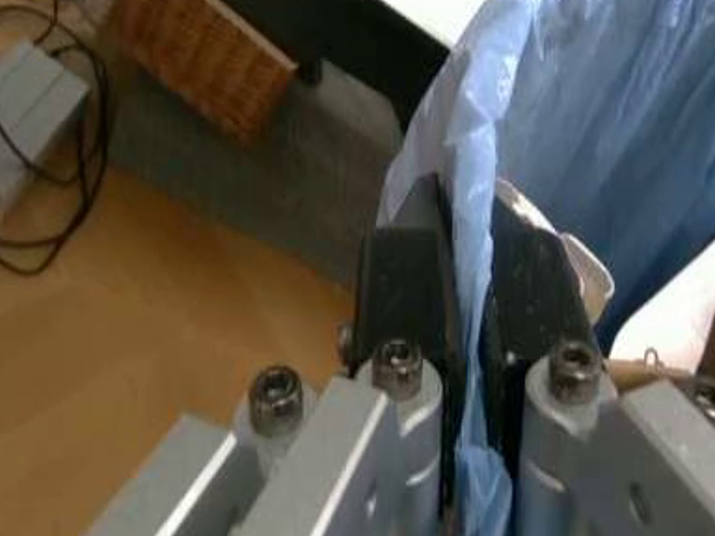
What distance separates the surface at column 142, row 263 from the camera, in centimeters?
104 centimeters
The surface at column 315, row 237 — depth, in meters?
1.18 meters
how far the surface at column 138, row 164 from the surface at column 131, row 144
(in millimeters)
34 millimeters
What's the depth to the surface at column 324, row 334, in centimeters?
117 centimeters
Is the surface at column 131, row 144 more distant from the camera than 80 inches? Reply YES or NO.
NO
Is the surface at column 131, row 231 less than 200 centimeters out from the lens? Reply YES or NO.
YES
